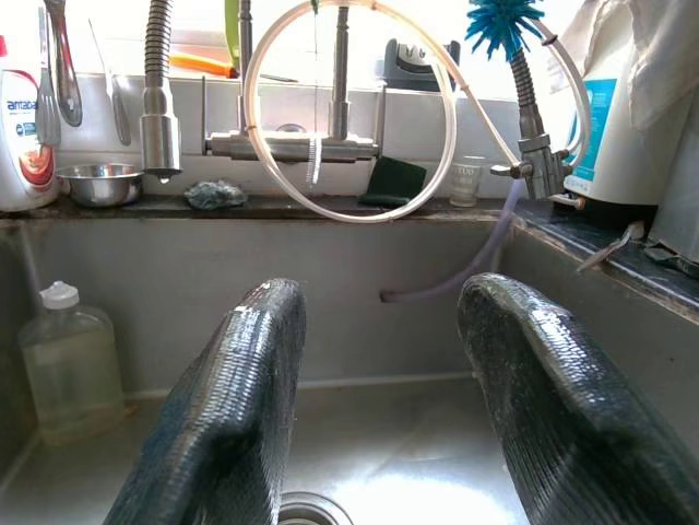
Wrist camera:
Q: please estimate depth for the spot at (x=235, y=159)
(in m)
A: 0.464 metres
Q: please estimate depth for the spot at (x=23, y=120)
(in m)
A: 0.412 metres
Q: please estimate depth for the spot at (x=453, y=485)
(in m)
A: 0.436 metres
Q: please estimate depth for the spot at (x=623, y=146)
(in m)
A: 0.428 metres
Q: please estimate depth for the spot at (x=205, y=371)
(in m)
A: 0.062 metres
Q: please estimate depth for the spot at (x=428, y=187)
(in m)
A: 0.512 metres
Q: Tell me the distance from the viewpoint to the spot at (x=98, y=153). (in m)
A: 0.469 metres
